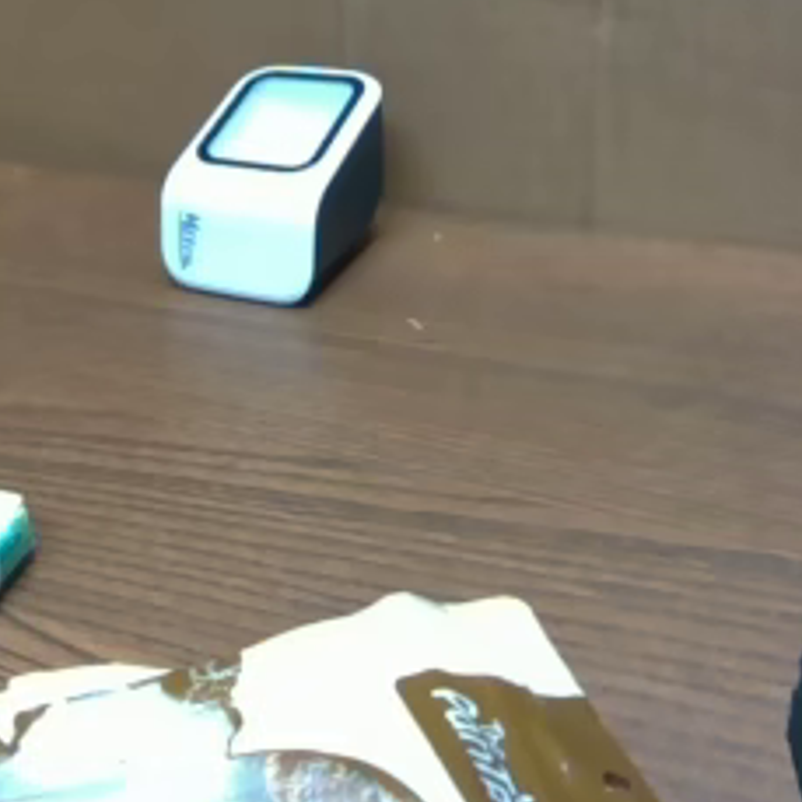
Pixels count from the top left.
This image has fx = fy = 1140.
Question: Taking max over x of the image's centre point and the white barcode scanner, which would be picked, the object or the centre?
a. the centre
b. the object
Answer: a

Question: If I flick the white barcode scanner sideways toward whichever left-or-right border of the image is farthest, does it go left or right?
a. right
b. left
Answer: a

